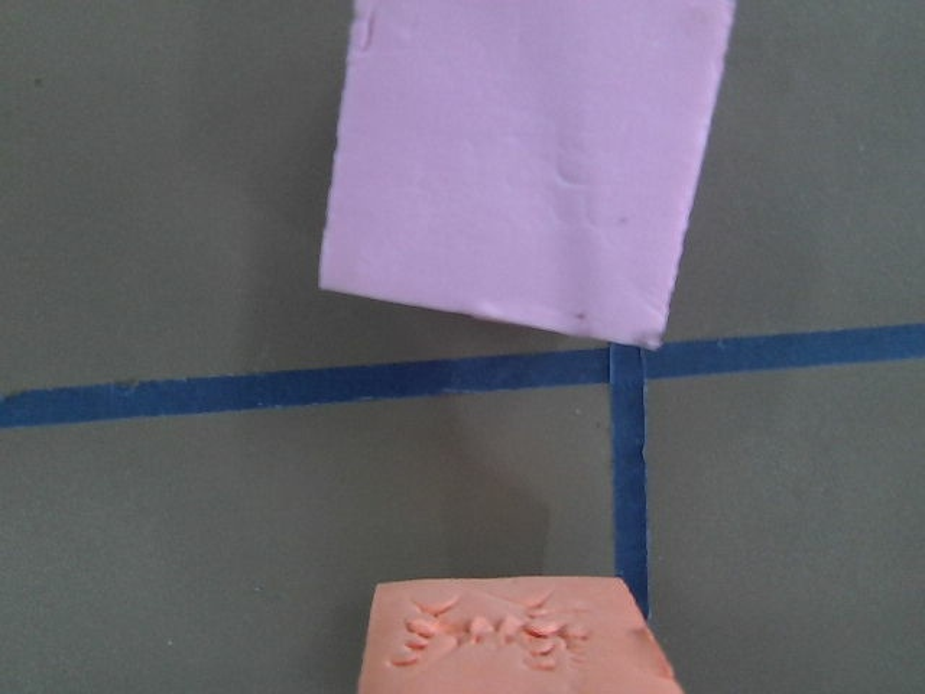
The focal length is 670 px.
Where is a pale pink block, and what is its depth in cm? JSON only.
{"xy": [522, 138], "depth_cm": 11.2}
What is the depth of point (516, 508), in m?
0.187
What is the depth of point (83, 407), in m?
0.175
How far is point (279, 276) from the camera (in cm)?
17.2
